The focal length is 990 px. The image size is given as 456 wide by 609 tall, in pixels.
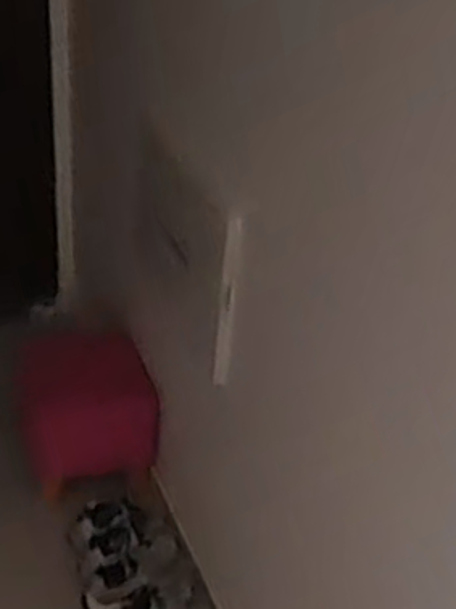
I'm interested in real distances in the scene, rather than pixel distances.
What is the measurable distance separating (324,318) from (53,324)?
1.028m

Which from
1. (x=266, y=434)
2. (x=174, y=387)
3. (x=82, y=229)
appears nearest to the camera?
(x=266, y=434)

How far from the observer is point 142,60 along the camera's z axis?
5.156 feet

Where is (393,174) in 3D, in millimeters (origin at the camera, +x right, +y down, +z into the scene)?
(184, -141, 1164)

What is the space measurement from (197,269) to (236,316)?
15.0 cm

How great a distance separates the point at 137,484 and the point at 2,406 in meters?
0.361

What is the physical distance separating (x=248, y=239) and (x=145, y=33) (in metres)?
0.412

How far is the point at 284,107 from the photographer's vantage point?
51.26 inches

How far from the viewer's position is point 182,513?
1.663 metres

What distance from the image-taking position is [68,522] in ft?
5.644

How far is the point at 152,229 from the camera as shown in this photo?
1.629m

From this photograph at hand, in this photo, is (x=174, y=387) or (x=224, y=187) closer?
(x=224, y=187)

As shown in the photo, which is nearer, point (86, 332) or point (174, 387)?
point (174, 387)

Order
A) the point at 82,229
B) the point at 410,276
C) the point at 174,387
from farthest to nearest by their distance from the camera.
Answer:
the point at 82,229, the point at 174,387, the point at 410,276

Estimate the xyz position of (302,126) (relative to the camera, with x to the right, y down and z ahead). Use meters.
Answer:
(0.089, -0.214, 1.276)

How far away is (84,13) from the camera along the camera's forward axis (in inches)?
77.24

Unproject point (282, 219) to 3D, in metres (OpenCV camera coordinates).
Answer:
(0.069, -0.106, 1.318)

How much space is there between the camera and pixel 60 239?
217.6 centimetres

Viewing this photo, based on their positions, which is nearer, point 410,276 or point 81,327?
point 410,276

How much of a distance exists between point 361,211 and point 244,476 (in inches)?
17.53

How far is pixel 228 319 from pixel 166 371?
294 millimetres

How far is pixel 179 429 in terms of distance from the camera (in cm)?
163.1

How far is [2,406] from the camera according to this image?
199.3 cm
